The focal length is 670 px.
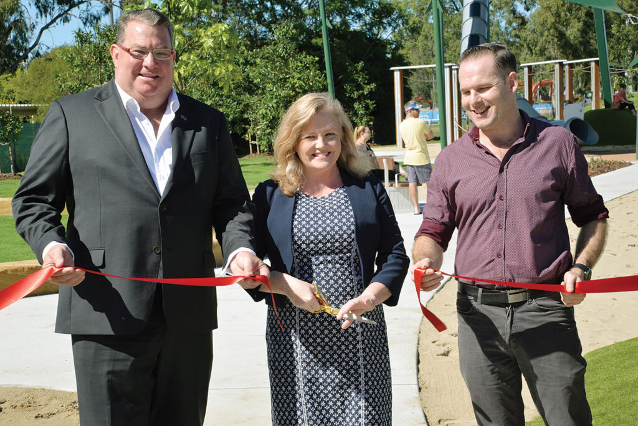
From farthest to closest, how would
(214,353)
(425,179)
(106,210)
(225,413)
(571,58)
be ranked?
(571,58) → (425,179) → (214,353) → (225,413) → (106,210)

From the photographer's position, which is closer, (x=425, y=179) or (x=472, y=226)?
(x=472, y=226)

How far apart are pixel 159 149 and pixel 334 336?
3.74ft

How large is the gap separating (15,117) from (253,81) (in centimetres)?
1299

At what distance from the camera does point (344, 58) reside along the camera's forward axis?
38188 mm

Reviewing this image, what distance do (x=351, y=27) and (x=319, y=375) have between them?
40.3 metres

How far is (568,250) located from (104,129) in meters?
2.06

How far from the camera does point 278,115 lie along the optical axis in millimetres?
31547

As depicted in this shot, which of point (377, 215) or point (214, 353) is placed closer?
point (377, 215)

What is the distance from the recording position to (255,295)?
10.0 ft

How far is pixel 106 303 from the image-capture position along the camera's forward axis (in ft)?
8.93

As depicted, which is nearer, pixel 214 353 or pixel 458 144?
pixel 458 144

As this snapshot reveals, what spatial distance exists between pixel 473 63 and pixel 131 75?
148 centimetres

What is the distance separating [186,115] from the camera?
2941 mm

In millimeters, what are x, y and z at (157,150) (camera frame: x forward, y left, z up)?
(2855, 694, 269)

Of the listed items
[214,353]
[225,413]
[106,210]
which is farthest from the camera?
[214,353]

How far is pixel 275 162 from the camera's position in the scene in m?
3.36

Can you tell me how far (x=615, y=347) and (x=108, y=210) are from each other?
4.41m

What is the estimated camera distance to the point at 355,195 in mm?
3111

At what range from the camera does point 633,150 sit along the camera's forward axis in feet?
80.9

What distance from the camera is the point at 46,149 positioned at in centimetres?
272

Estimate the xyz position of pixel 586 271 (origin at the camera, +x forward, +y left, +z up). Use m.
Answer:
(2.85, -1.15, -0.25)

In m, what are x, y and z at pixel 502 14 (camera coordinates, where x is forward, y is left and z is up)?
(71.75, -19.79, 21.47)
